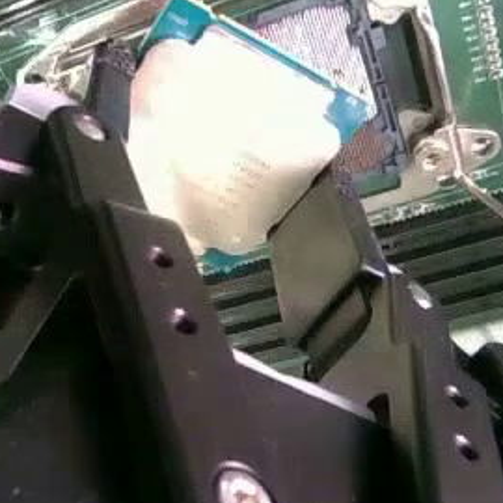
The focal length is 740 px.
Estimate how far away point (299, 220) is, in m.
0.15
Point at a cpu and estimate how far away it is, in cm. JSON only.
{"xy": [252, 120], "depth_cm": 14.6}
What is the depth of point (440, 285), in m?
0.20
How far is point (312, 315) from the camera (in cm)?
13.1
